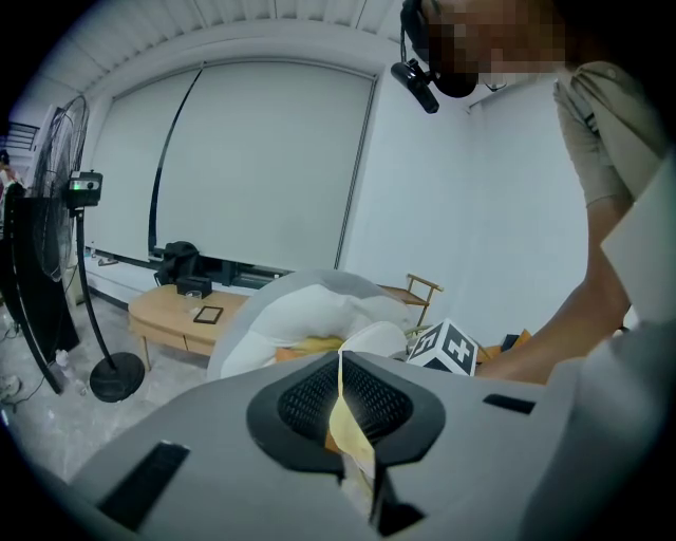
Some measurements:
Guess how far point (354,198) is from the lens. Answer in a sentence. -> The depth of point (354,198) is 111.5 centimetres.
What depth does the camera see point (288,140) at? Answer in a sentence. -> From the lens, point (288,140) is about 100.6 centimetres away.
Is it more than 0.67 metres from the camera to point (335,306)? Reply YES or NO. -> NO
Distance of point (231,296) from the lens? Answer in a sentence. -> Along the camera's viewing axis, point (231,296) is 92.3 centimetres out.
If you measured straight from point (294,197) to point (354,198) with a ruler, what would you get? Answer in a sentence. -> The distance of point (294,197) from point (354,198) is about 45.1 centimetres.
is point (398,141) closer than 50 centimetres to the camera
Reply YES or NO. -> NO
